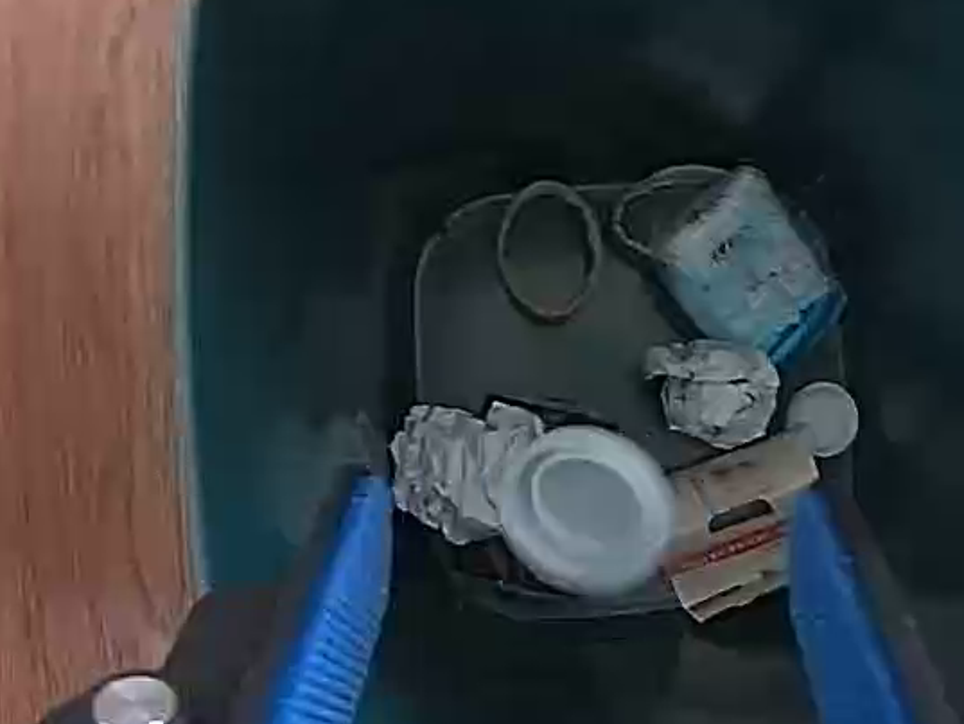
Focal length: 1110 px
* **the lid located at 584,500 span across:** 2.6 in
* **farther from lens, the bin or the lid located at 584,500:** the lid
